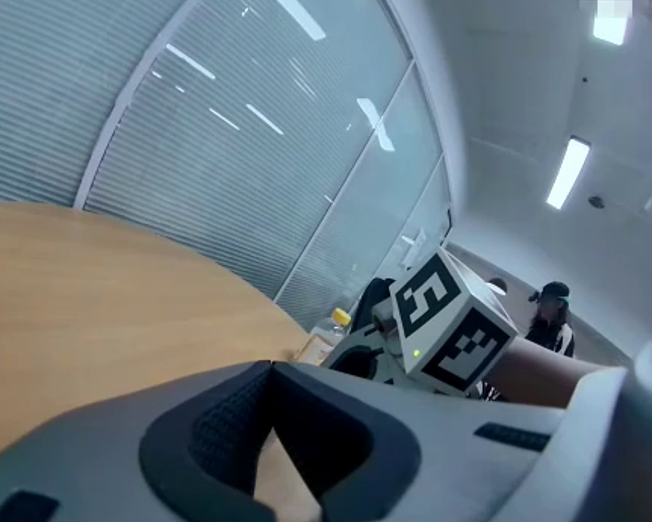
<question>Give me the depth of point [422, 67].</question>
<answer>Estimated at 131.2 cm.</answer>
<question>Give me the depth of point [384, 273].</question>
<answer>Estimated at 238.9 cm.</answer>
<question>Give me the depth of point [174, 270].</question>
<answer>Estimated at 54.1 cm.</answer>
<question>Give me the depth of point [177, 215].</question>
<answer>Estimated at 73.1 cm.</answer>
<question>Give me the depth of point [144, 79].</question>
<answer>Estimated at 43.7 cm.</answer>
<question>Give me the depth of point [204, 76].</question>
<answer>Estimated at 56.6 cm.</answer>
